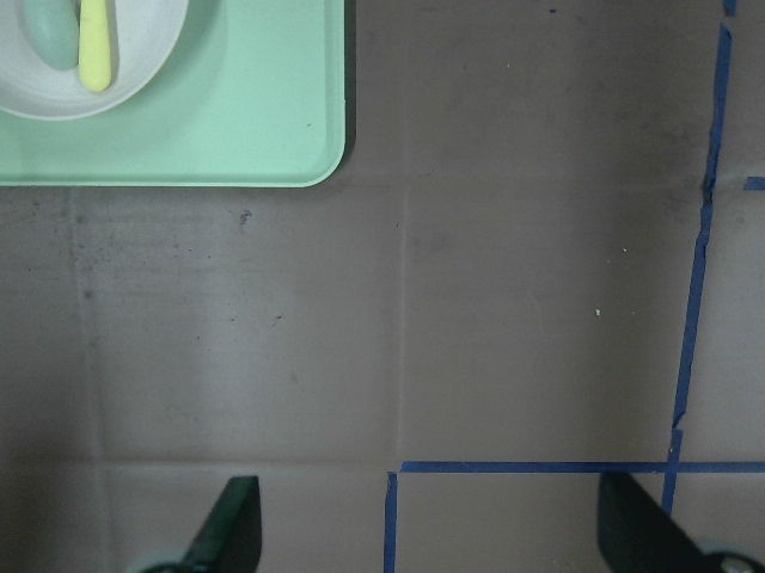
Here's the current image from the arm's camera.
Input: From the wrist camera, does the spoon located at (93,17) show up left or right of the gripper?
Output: Relative to the end effector, the spoon located at (93,17) falls on the left.
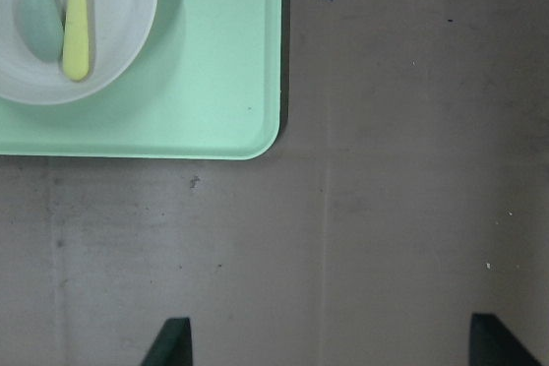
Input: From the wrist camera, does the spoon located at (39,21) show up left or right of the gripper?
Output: Relative to the end effector, the spoon located at (39,21) falls on the left.
